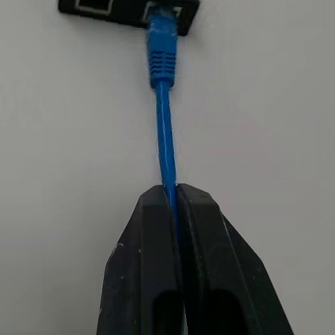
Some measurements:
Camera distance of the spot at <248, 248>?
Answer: About 7 cm.
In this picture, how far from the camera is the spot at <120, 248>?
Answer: About 7 cm.
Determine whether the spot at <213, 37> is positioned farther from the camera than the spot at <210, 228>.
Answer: Yes.
